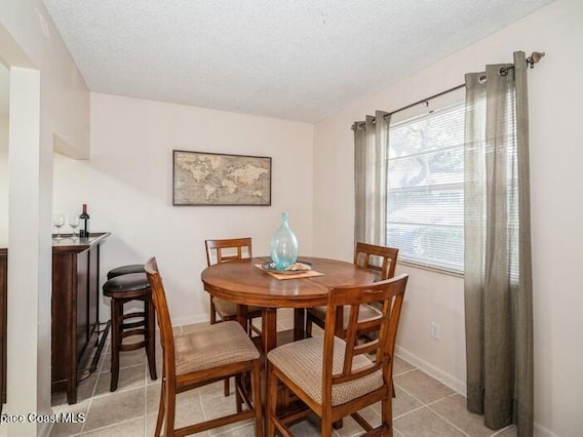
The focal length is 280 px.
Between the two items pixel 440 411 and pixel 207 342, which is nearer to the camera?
pixel 207 342

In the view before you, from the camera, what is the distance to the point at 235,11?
5.51 feet

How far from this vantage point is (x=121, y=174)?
290cm

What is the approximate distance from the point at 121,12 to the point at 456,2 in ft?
6.43

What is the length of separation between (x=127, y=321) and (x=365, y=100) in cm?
337

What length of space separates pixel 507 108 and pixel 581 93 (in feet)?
1.00

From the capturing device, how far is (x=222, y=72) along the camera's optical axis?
2.42 meters

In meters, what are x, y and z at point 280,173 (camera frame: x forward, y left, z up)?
(3.76, 0.15, 0.59)

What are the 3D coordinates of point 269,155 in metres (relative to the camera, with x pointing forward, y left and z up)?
(3.67, 0.29, 0.82)

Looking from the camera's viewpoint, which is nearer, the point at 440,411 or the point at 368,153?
the point at 440,411

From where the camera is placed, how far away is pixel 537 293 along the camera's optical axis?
1.74 metres

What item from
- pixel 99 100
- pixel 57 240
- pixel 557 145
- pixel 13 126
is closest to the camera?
pixel 13 126

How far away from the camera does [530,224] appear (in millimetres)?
1690

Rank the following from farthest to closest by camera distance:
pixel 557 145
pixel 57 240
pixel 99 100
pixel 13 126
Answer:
pixel 99 100 > pixel 57 240 > pixel 557 145 > pixel 13 126

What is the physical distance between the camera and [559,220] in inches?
64.9

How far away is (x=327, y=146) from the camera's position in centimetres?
369

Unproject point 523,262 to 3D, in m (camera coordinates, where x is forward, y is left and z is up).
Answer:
(1.66, -1.31, -0.25)

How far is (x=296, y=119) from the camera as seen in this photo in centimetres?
376

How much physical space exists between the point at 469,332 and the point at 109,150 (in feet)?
11.5

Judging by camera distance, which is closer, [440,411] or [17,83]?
[17,83]

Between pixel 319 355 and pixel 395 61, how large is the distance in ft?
7.33

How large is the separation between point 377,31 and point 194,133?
2.16m

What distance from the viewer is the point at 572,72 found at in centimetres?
160
